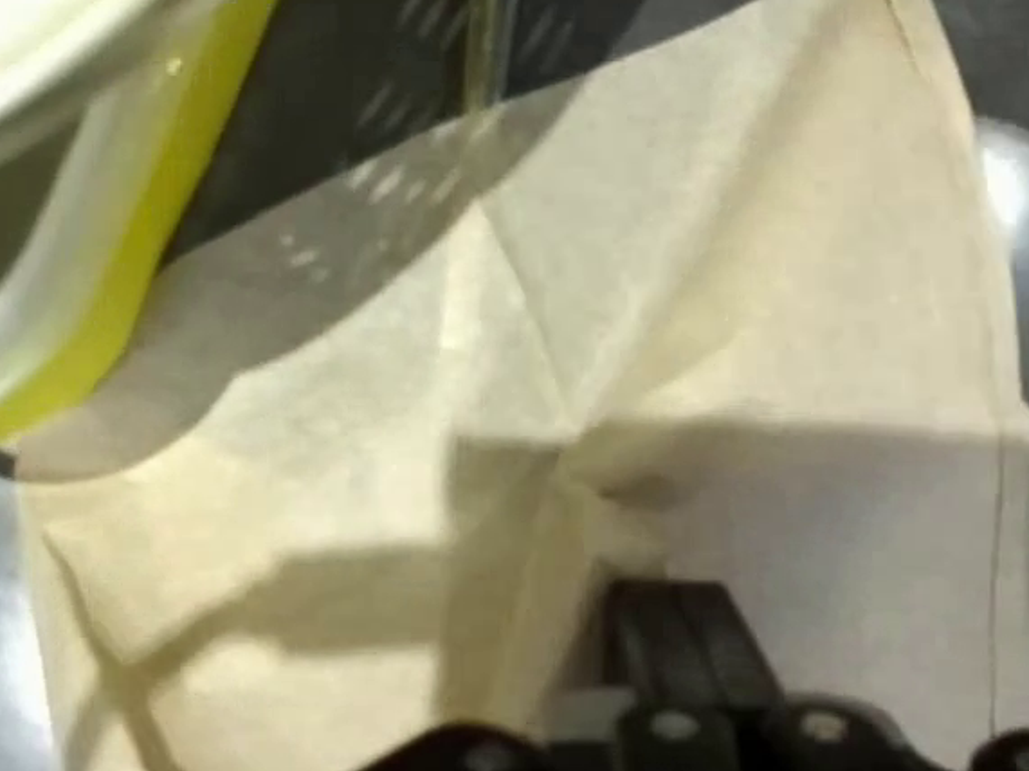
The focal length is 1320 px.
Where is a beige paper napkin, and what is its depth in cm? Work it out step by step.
Location: (604, 344)
Opposite edges: (37, 617), (1011, 319)
Apparent size = √((1011 − 37)² + (617 − 319)²) = 1019 px
Actual size ≈ 16.1 cm
Distance = focal length × actual size / apparent size = 1320 × 16.1 / 1019 = 20.9 cm
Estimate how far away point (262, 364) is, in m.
0.213
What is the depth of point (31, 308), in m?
0.146
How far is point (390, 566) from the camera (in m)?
0.208
